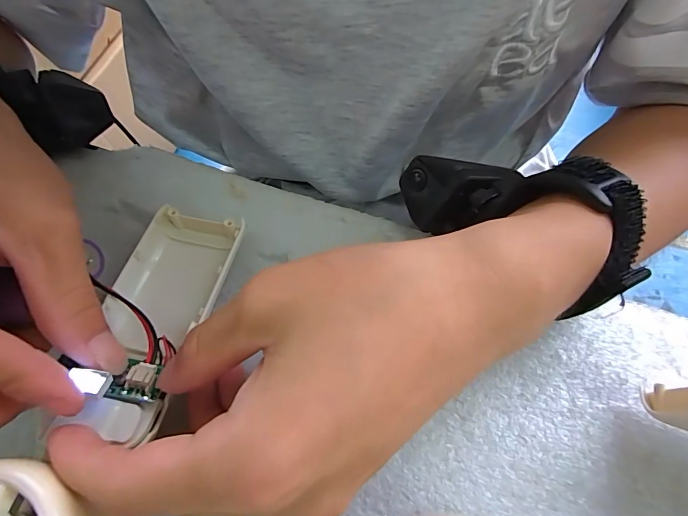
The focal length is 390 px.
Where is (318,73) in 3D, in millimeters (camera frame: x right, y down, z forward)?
(-14, -101, 215)

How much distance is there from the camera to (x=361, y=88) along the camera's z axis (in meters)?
0.217

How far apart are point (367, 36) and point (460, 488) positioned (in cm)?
20.4

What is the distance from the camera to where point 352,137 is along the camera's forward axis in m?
0.235

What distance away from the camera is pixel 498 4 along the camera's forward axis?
6.10 inches

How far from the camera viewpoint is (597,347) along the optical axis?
0.166m

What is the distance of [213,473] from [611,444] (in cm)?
14.5

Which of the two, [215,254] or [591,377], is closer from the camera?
[591,377]

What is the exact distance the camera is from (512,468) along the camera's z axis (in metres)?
0.146

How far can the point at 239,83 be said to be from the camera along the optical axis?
22.1 centimetres

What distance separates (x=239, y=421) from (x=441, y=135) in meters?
0.196

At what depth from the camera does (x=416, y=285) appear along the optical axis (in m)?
0.109

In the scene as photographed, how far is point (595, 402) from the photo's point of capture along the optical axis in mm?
156

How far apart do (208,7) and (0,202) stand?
13.5cm

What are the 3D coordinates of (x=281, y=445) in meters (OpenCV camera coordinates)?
(-0.015, 0.044, 0.092)

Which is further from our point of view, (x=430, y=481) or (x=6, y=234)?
(x=430, y=481)

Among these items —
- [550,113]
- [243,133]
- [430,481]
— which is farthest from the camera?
[243,133]

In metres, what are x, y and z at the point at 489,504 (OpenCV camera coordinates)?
(0.052, 0.089, 0.141)

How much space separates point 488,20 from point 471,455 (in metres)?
0.172

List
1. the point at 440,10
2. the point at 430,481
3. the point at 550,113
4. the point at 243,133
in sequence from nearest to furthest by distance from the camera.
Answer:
the point at 430,481 → the point at 440,10 → the point at 550,113 → the point at 243,133

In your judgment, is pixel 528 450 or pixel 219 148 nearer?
pixel 528 450

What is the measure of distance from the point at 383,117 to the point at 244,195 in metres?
0.086

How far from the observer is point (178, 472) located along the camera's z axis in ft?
0.312
